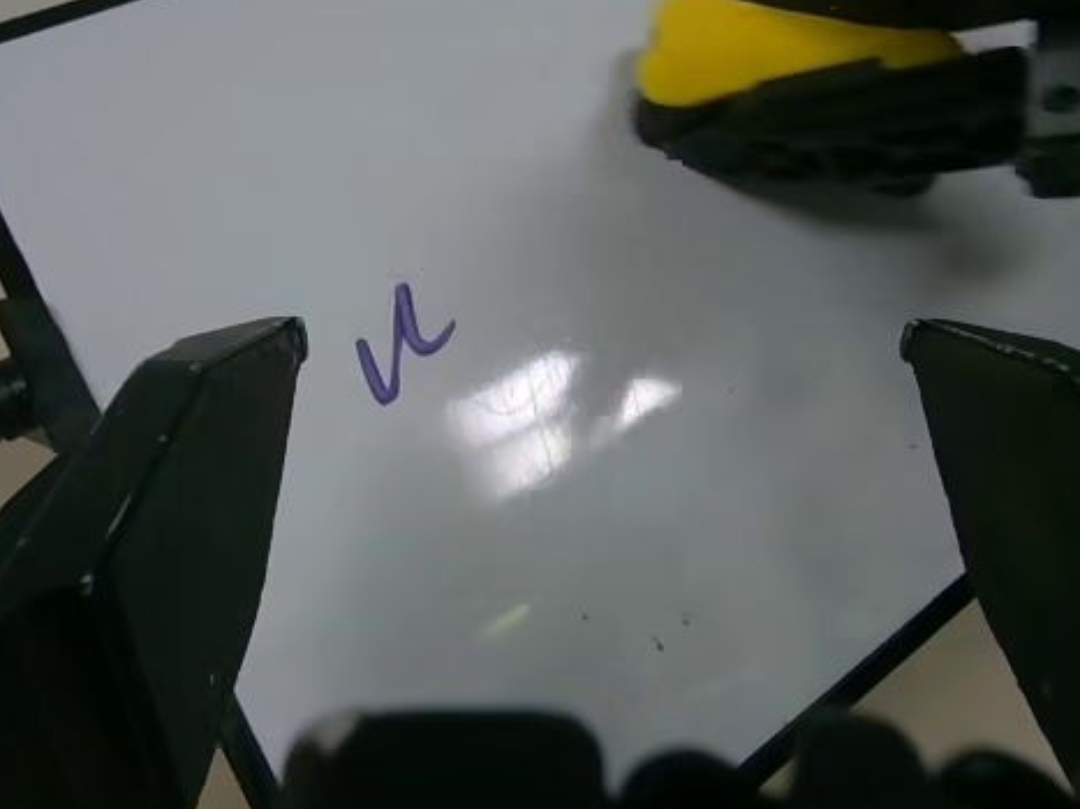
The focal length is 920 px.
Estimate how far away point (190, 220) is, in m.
0.166
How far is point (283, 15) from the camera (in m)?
0.187
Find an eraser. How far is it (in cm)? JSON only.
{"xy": [778, 49], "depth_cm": 18.5}
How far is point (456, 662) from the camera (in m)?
0.144
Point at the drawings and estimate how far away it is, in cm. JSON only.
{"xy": [405, 336], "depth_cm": 16.5}
